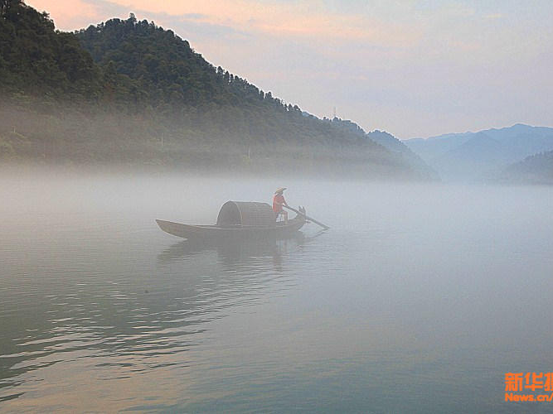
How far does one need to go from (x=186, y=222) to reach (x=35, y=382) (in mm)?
42029

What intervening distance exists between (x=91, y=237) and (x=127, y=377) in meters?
30.6

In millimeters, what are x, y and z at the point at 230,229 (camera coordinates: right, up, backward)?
(-2756, -1381, -35402)

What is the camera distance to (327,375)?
13200 mm

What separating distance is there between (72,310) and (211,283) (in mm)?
6518

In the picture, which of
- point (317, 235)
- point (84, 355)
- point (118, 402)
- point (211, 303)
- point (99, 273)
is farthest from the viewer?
point (317, 235)

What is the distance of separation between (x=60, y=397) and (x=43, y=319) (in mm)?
6471

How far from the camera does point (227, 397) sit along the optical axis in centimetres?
1185

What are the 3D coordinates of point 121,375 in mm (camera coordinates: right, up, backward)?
(-3364, -3662, -12734)

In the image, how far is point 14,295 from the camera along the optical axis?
68.4 ft

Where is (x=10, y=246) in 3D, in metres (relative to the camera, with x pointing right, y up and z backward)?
(-15.84, -2.35, -34.99)

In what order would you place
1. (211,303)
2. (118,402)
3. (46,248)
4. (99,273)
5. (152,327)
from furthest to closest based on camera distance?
(46,248) > (99,273) > (211,303) > (152,327) > (118,402)

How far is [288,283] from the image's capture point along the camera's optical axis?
24.3m

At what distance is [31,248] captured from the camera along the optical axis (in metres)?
34.1

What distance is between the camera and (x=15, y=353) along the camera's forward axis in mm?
14160

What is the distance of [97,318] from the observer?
1764 cm

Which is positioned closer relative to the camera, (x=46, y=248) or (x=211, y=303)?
(x=211, y=303)

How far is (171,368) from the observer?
13202mm

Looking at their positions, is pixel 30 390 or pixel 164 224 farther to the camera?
pixel 164 224

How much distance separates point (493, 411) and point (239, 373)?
5.39 meters

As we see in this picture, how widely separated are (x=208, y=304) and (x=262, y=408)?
8.80 meters

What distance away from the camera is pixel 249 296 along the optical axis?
21510 millimetres

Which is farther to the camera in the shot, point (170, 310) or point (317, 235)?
point (317, 235)
